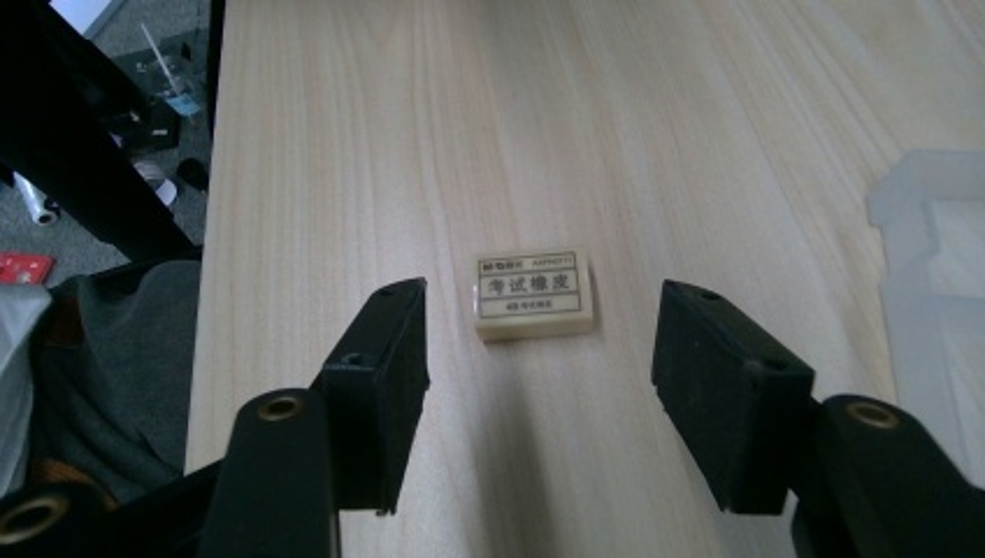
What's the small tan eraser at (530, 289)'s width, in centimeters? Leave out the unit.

3.2

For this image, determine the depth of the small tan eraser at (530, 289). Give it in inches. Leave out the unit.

5.4

